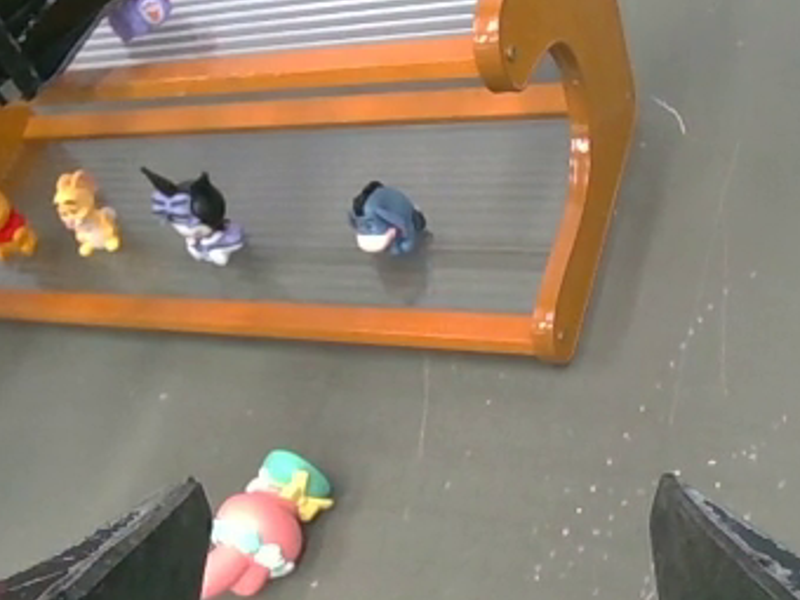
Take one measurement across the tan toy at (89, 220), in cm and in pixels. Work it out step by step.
Real span ≈ 5.3 cm
Edges: (63, 174), (106, 250)
Span in pixels = √((106 - 63)² + (250 - 174)²) = 87 px
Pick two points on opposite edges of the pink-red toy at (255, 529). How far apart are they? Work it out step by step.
Real span ≈ 4.3 cm
Edges: (227, 502), (295, 567)
Span in pixels = √((295 - 227)² + (567 - 502)²) = 94 px
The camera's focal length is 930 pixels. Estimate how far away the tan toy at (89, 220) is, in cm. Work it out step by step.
Depth = focal length · real span / span in pixels = 930 · 5.3 / 87 = 56.7 cm
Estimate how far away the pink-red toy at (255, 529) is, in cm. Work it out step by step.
Depth = focal length · real span / span in pixels = 930 · 4.3 / 94 = 42.5 cm
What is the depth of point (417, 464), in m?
0.45
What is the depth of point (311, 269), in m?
0.55
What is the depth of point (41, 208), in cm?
67.4
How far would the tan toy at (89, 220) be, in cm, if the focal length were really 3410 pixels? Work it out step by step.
Depth = focal length · real span / span in pixels = 3410 · 5.3 / 87 = 207.7 cm
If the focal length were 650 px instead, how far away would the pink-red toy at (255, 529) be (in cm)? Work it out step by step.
Depth = focal length · real span / span in pixels = 650 · 4.3 / 94 = 29.7 cm
